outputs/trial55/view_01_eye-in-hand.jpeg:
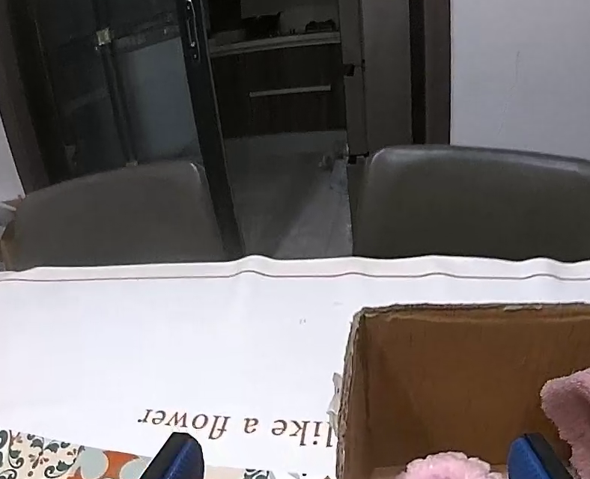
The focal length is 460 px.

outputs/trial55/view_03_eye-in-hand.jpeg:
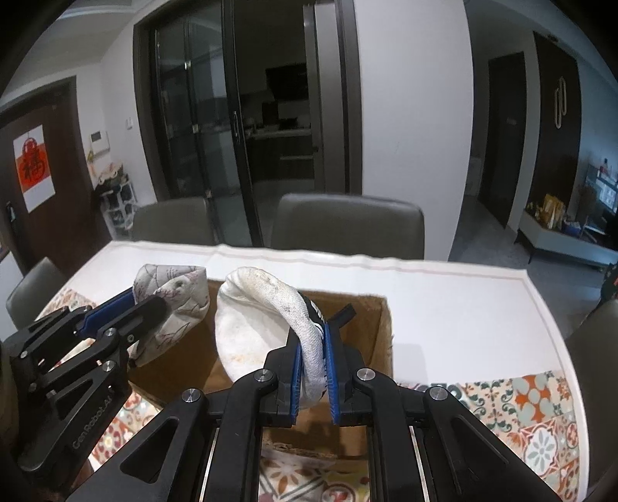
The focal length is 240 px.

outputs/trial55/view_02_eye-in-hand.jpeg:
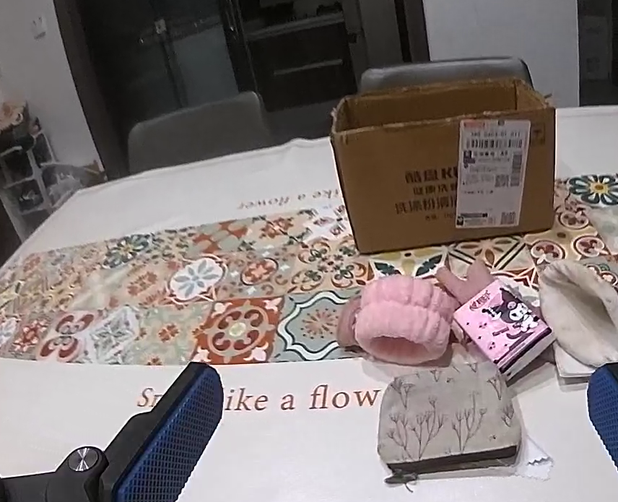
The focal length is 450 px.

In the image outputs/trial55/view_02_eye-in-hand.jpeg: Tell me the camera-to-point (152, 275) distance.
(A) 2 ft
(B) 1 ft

A

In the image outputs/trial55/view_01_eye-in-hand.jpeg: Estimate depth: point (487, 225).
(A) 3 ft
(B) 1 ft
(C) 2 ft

C

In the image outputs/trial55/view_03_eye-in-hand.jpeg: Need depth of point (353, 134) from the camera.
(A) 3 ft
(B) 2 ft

A

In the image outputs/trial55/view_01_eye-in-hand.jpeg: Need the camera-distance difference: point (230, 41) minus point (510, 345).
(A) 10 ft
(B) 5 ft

A

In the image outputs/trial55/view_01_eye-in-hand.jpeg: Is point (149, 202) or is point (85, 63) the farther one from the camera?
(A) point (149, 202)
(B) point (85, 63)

B

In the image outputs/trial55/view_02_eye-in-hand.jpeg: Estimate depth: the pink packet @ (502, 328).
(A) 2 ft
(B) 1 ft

B

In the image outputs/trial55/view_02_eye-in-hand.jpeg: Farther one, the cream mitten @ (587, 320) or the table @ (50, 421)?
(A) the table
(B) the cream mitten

A

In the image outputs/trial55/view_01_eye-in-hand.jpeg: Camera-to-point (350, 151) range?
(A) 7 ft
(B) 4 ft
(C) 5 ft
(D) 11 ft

C

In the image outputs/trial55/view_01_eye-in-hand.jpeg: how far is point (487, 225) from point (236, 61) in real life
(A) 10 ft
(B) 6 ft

A

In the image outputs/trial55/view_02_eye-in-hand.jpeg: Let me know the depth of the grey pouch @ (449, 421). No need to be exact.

1 ft

